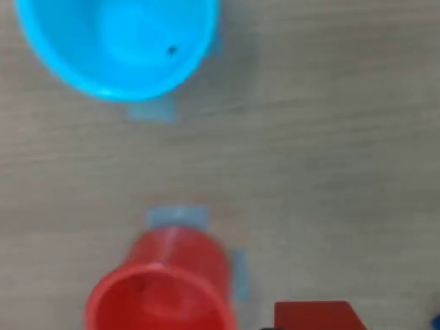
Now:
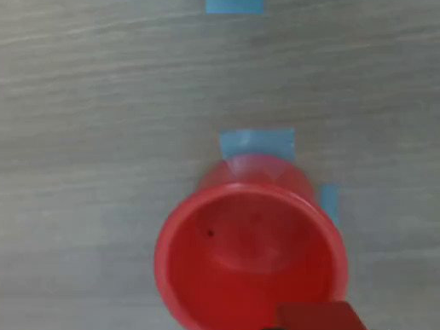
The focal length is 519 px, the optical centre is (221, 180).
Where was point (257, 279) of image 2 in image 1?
[177, 328]
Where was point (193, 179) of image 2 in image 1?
[126, 245]
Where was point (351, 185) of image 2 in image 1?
[254, 252]
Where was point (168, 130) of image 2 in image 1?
[104, 206]
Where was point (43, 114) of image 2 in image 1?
[0, 193]
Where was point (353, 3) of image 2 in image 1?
[247, 115]
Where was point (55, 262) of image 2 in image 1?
[12, 310]
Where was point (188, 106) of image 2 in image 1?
[119, 188]
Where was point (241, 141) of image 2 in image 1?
[164, 217]
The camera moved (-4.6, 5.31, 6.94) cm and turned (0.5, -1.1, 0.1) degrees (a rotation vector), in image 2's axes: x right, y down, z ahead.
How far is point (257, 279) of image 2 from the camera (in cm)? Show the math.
Same point in image 1: (177, 328)
Lens distortion: small
With the camera's turn undone = (177, 328) rotated by (-0.5, 1.1, -0.1) degrees = (187, 333)
Disparity in x = 187 - 257 = -70 px
Pixels from centre = 187 - 221 = -34 px
Depth = (focal length * move right - pixels from centre * move ahead) / disparity = (519 * (-4.6) - (-34) * 6.94) / (-70) = (-2387.4 - (-235.96)) / (-70) = -2151.44 / (-70) = 30.7 cm
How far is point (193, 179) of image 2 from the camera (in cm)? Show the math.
Same point in image 1: (126, 245)
Lens distortion: small
With the camera's turn undone = (126, 245) rotated by (-0.5, 1.1, -0.1) degrees = (136, 250)
Disparity in y = 250 - 179 = 71 px
Pixels from centre = 250 - 180 = 70 px
Depth = (focal length * move down - pixels from centre * move ahead) / disparity = (519 * 5.31 - 70 * 6.94) / 71 = (2755.89 - 485.8) / 71 = 2270.09 / 71 = 32.0 cm
